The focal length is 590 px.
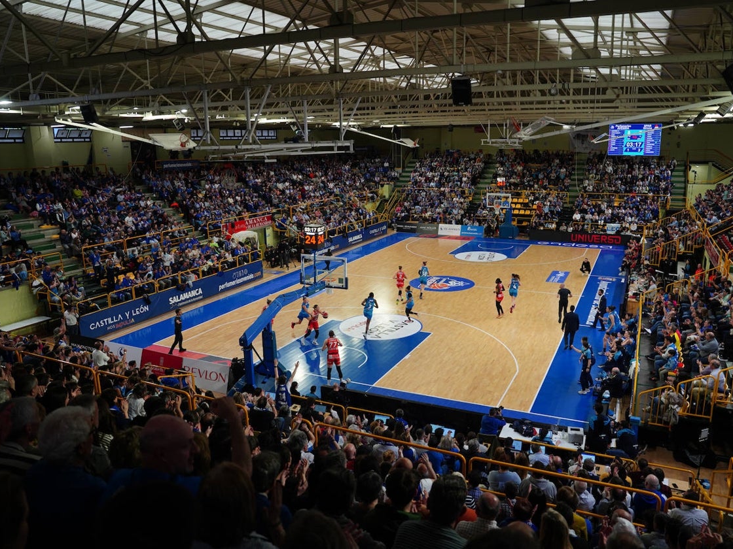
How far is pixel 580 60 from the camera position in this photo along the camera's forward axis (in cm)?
1220

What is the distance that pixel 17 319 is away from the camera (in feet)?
65.4

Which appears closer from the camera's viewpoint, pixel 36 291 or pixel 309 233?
pixel 36 291

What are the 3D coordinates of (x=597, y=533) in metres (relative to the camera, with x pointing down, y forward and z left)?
(2.58, 5.84, -2.30)

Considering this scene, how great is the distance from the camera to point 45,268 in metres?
21.0

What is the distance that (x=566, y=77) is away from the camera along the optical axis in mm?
26603

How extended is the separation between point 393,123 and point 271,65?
15377 millimetres

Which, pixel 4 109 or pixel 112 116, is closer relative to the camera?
pixel 4 109

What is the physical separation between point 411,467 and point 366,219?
3534cm

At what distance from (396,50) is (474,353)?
13005mm

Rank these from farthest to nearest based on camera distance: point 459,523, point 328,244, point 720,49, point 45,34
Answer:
point 328,244, point 45,34, point 720,49, point 459,523

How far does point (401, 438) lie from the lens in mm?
8989

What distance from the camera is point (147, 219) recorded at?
2750 cm

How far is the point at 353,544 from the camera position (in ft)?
8.46

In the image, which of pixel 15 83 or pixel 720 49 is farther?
pixel 15 83

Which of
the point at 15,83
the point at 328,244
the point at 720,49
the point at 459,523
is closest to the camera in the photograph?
the point at 459,523

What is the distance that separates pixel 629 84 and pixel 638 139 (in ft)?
55.4

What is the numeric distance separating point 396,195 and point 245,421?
3981 cm

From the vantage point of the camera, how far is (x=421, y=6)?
1589 centimetres

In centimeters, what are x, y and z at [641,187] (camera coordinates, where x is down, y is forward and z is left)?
(-596, 4015, -1878)

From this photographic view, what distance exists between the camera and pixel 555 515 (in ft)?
11.2

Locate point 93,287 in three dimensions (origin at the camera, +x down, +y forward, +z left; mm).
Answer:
(493, 22543, 10548)

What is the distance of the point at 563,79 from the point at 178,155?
24.8m
